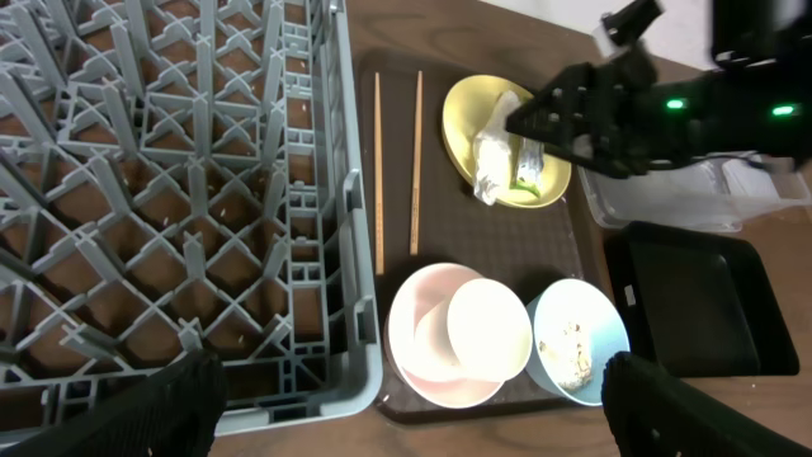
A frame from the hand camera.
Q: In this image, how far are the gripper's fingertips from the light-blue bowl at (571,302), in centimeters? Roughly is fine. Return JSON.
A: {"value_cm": 39}
